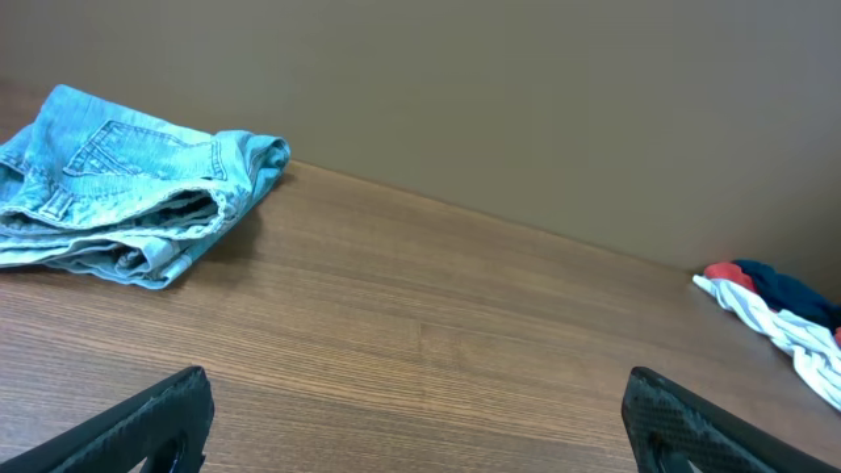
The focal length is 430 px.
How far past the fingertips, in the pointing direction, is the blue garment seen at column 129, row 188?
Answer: 274 millimetres.
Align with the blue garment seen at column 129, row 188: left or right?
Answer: Left.
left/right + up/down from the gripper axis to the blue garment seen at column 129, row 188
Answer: Left: 251 millimetres, down: 50 millimetres.
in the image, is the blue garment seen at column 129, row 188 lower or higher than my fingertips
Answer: Higher.
